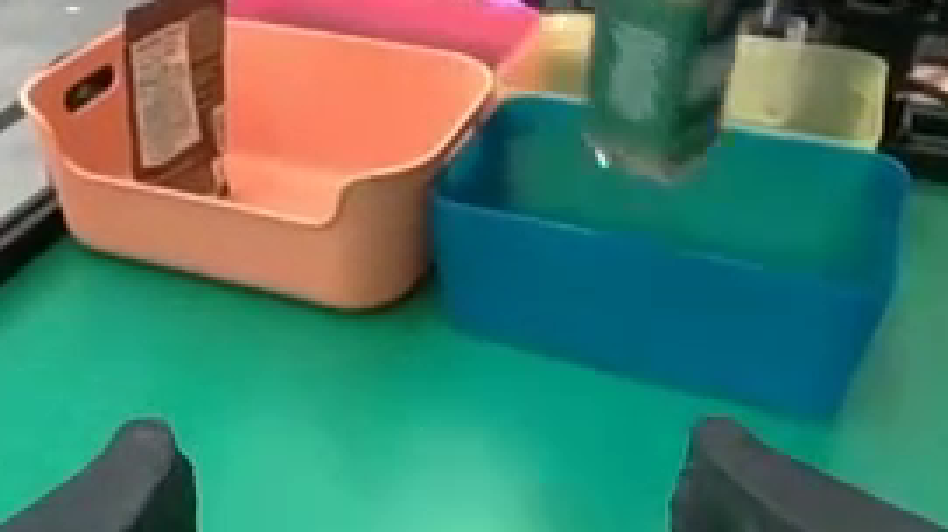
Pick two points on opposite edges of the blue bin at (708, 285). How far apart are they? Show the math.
True size ≈ 18.2 cm
Opposite edges: (434, 203), (891, 295)
Size in pixels = √((891 - 434)² + (295 - 203)²) = 466 px
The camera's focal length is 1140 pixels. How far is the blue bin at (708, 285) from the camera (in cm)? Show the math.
Distance = focal length · true size / size in pixels = 1140 · 18.2 / 466 = 44.5 cm
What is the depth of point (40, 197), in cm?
58.9
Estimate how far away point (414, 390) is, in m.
0.491
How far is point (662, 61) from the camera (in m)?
0.414
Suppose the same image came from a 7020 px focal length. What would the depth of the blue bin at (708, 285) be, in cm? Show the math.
Distance = focal length · true size / size in pixels = 7020 · 18.2 / 466 = 274.2 cm
